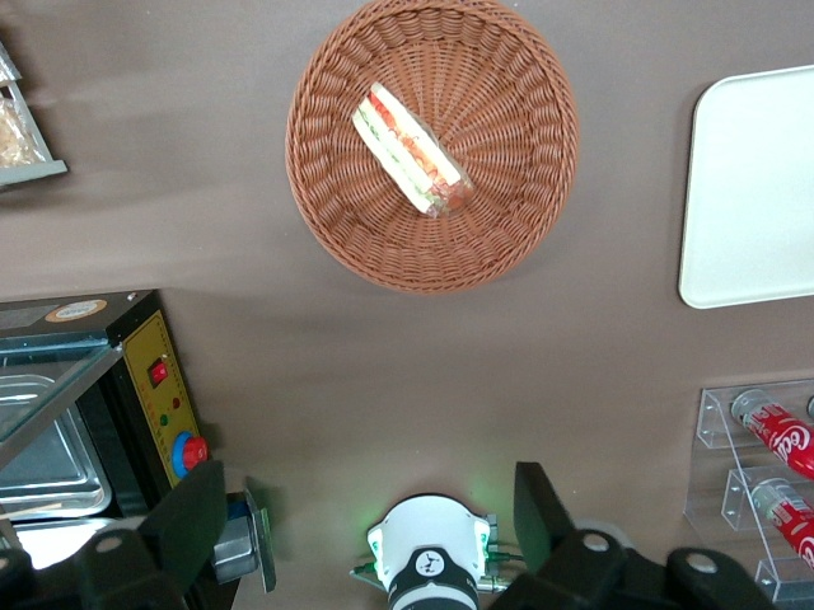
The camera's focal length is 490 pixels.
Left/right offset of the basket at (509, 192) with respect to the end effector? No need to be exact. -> 12cm to the right
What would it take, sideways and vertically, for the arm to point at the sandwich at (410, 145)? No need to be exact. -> 1cm to the right, then 16cm up
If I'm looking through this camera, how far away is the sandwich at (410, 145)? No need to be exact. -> 46cm
